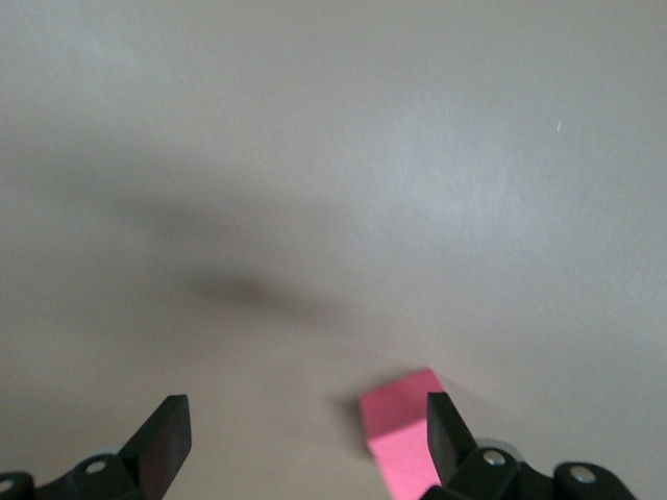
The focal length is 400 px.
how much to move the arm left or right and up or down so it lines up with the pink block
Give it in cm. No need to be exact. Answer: 5cm right, 6cm down
